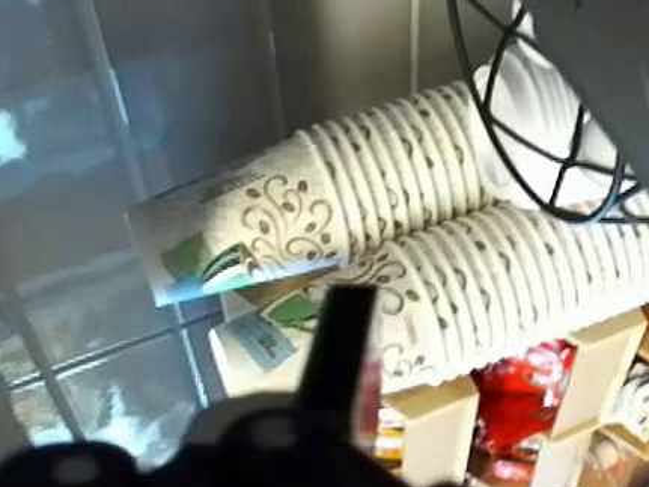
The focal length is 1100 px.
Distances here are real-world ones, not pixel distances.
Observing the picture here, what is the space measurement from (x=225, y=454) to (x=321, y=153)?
54.9 centimetres

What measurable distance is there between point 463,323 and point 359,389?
501 mm

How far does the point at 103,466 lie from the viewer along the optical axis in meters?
0.112

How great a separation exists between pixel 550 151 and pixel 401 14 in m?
0.228

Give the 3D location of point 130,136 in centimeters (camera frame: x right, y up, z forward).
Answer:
(-12.5, 7.0, 74.2)

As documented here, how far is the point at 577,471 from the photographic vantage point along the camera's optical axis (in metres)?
0.971

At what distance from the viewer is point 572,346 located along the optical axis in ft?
2.579

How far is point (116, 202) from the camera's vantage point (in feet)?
2.582

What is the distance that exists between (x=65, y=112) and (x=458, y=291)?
0.271 metres

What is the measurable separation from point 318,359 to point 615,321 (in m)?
0.644

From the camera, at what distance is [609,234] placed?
64.0 cm

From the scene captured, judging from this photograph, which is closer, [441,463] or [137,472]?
[137,472]

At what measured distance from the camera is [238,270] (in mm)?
646

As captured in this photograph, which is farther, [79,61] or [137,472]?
[79,61]

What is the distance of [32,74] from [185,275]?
152 mm

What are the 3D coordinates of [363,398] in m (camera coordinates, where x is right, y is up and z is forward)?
(0.005, -0.019, 0.137)

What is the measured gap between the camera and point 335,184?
2.129 ft

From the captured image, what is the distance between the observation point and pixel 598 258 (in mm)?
639

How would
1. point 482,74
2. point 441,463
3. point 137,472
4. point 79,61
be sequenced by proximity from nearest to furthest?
point 137,472 < point 482,74 < point 79,61 < point 441,463

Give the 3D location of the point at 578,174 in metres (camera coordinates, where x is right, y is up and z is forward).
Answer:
(0.124, 0.034, 0.528)

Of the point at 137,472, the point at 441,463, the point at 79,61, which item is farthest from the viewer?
the point at 441,463

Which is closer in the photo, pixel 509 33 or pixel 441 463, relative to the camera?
pixel 509 33

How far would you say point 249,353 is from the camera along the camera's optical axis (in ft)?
2.031
